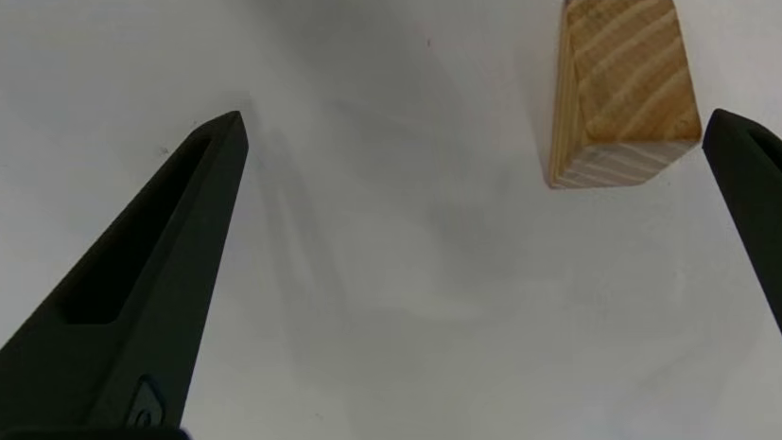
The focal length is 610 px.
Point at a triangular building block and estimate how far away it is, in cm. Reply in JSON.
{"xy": [625, 86], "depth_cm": 12.8}
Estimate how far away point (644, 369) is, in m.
0.186
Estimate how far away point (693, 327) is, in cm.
18.0
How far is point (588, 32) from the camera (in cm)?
13.2
